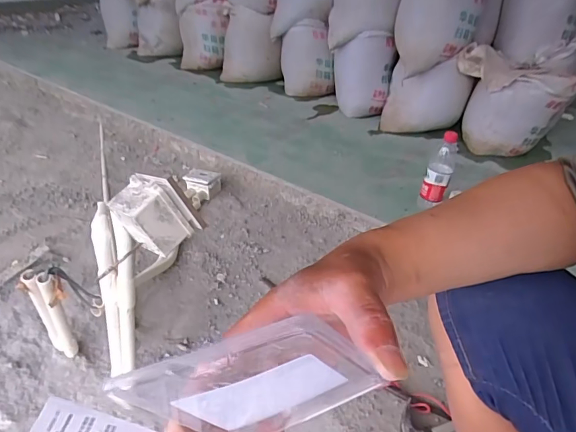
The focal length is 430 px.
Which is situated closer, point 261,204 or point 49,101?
point 261,204

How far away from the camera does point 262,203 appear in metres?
1.242

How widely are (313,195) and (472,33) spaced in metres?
0.788

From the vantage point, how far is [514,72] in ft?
4.445

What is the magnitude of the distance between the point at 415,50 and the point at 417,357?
3.203ft

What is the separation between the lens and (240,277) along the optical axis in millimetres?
983

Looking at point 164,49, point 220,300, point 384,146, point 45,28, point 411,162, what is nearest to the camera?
point 220,300

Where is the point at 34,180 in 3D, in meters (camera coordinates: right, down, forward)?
(-0.728, -0.102, 1.232)

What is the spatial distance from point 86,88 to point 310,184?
1.021 meters

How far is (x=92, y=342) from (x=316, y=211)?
64.6cm

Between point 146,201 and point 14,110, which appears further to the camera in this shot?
point 14,110

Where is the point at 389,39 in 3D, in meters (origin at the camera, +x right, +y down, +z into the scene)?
(0.364, -0.631, 1.539)

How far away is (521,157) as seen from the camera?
1472mm

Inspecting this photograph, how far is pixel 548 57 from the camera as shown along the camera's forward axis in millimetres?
1453

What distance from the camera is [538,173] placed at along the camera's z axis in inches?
14.17

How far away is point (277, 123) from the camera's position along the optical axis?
1560mm

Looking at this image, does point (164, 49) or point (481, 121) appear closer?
point (481, 121)

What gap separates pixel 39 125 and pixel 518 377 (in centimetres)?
165.7

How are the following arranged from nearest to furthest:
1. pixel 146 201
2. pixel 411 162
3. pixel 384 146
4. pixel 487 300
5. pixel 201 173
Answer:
pixel 487 300, pixel 146 201, pixel 201 173, pixel 411 162, pixel 384 146

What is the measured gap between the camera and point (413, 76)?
4.605 ft

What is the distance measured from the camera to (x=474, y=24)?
1.387 metres

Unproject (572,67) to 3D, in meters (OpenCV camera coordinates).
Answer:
(1.018, -0.531, 1.536)

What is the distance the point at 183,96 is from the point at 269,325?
1.517m
